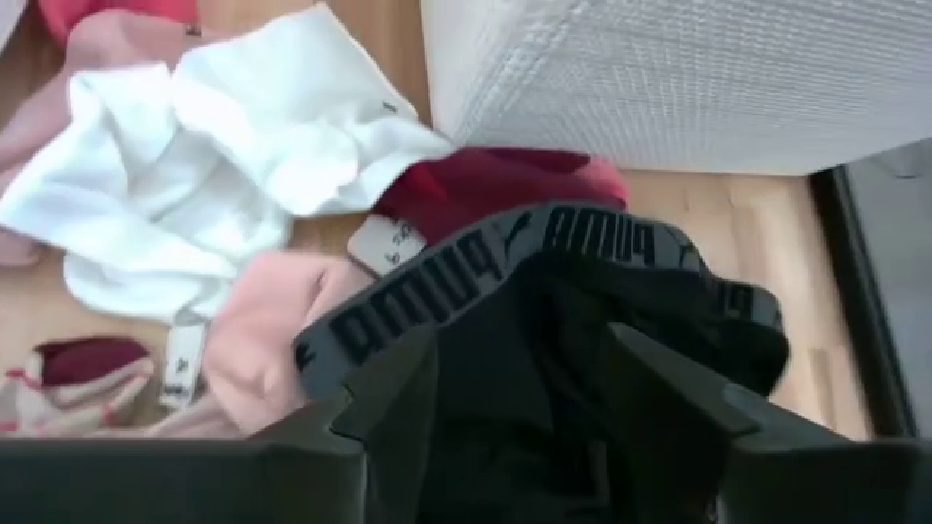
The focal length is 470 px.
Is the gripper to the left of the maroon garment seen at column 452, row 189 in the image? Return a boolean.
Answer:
false
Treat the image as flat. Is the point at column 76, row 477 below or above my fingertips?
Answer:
below
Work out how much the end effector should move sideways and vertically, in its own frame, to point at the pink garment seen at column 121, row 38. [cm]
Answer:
17.0 cm to the left / 7.7 cm up
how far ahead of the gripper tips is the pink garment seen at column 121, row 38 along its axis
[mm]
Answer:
139 mm
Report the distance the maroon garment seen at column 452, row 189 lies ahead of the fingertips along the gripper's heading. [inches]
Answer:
6.2 in
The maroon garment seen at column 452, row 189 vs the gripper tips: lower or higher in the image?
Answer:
higher
